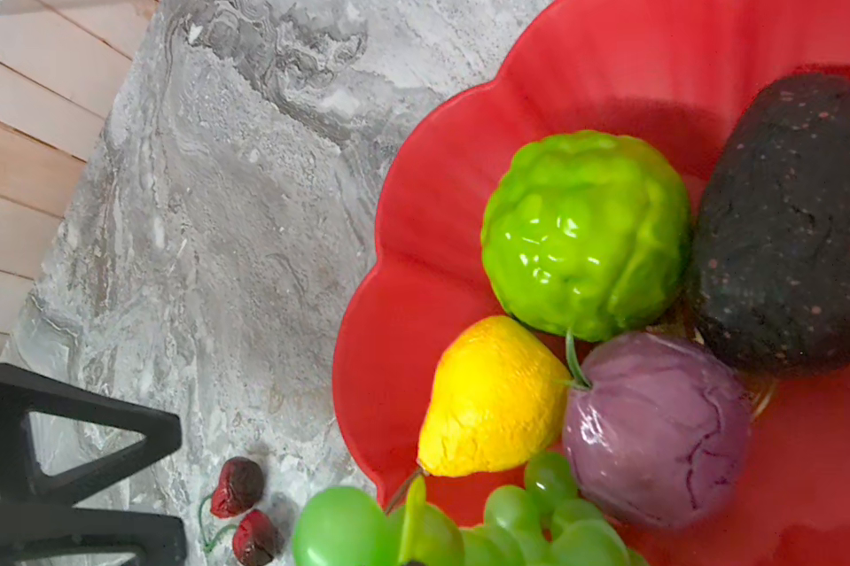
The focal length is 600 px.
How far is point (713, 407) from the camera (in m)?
0.171
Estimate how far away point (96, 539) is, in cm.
17.7
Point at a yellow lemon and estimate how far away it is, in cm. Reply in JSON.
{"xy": [498, 391], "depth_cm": 20.8}
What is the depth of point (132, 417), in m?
0.248
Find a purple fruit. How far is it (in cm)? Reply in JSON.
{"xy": [658, 423], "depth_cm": 17.3}
